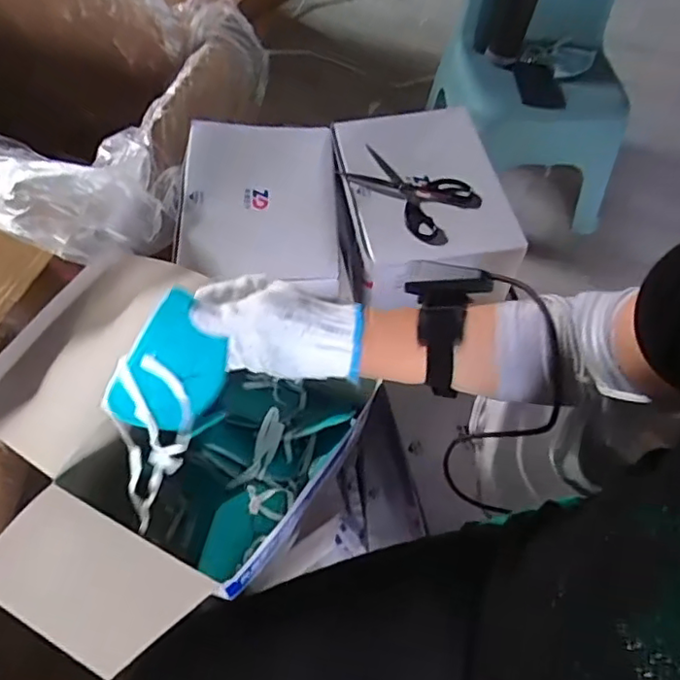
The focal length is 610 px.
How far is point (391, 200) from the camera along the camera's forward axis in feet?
2.600

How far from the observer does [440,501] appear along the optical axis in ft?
2.582

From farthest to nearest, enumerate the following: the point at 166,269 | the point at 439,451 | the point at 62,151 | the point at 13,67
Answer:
the point at 62,151, the point at 13,67, the point at 439,451, the point at 166,269

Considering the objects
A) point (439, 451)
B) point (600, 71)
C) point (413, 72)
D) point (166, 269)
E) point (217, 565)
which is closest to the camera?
point (217, 565)

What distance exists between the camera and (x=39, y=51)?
1081 millimetres

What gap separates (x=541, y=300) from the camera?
1.585 ft

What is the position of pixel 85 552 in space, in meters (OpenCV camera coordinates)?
(-0.219, 0.182, 0.518)

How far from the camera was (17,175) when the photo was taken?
2.224ft

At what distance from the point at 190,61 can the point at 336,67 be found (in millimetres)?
1086

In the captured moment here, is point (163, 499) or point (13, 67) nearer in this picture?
point (163, 499)

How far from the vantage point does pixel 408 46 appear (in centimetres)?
229.8

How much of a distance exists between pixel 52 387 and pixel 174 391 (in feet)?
0.669

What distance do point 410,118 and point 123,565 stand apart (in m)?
0.682

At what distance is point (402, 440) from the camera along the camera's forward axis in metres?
0.795

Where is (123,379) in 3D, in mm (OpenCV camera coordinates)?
(-165, 30, 459)

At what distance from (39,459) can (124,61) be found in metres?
0.753

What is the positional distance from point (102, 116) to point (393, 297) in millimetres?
776

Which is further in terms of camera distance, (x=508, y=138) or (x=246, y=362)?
(x=508, y=138)

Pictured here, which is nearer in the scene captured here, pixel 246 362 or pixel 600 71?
pixel 246 362

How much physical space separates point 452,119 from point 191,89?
394 millimetres

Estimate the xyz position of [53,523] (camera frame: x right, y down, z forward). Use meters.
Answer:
(-0.250, 0.160, 0.526)

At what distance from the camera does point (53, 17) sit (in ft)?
3.245

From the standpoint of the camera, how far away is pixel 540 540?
47.5 centimetres
